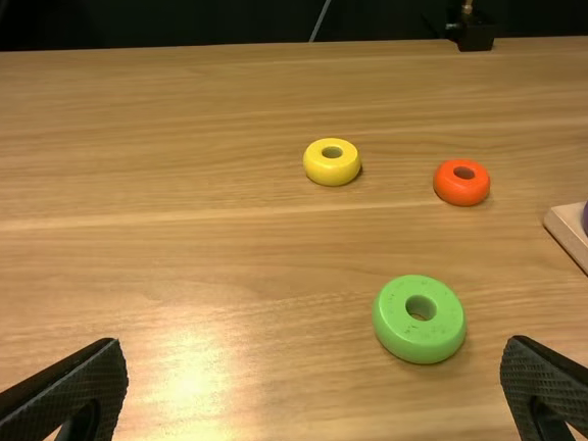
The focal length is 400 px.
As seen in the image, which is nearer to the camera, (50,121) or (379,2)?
(50,121)

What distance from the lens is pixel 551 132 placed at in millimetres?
386

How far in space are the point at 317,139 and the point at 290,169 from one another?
54 millimetres

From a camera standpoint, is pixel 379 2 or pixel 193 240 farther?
pixel 379 2

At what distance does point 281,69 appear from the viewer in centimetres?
50.1

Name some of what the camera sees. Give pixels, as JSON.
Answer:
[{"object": "light green ring", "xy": [418, 344]}, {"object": "small yellow ring", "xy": [332, 172]}]

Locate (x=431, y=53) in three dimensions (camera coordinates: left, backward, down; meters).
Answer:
(-0.186, -0.532, -0.226)

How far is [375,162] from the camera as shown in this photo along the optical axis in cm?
35.6

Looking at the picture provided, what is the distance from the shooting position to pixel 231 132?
0.397 m

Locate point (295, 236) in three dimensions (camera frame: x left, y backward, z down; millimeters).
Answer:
(-1, -292, 12)

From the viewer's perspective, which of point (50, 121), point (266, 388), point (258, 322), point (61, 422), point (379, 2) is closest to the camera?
point (61, 422)

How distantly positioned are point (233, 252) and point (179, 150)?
0.144m

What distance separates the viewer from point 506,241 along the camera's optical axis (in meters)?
0.283

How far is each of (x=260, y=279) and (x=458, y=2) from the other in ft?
1.724

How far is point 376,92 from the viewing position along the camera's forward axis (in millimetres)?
453

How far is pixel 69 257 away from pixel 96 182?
0.086 metres

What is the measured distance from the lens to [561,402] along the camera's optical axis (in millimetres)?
62

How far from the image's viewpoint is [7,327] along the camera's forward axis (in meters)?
0.244
